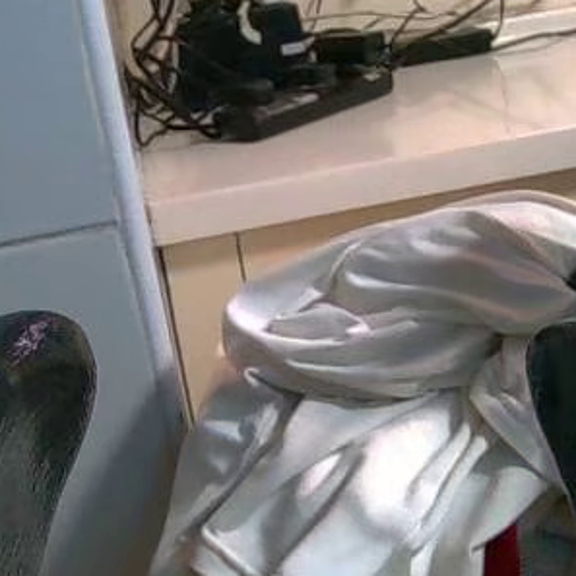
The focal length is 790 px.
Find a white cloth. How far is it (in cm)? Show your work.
Location: (367, 443)
Opposite edges: (214, 392), (537, 497)
Size in the image = √((537 − 214)² + (497 − 392)²) = 340 px
Real size ≈ 13.8 cm
Distance = focal length × real size / size in the image = 790 × 13.8 / 340 = 32.1 cm
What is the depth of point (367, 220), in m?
0.633
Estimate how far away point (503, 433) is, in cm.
29.4
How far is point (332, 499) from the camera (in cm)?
28.0
